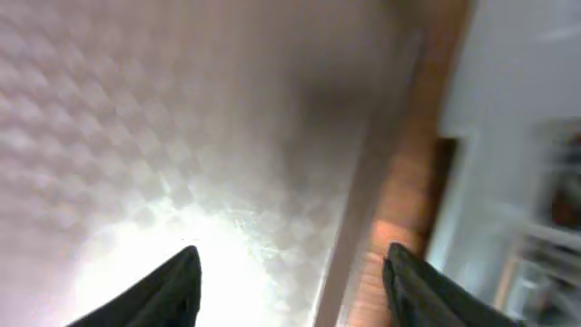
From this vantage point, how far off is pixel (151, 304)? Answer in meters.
0.062m

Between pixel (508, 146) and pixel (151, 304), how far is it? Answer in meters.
0.189m

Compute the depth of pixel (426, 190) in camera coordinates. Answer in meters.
0.173m

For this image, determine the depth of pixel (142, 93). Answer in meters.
0.168m

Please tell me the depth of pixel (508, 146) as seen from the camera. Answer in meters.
0.164m

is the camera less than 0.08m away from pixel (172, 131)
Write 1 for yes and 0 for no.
0

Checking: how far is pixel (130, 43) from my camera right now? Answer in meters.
0.167m

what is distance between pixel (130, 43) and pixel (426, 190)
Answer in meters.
0.192m

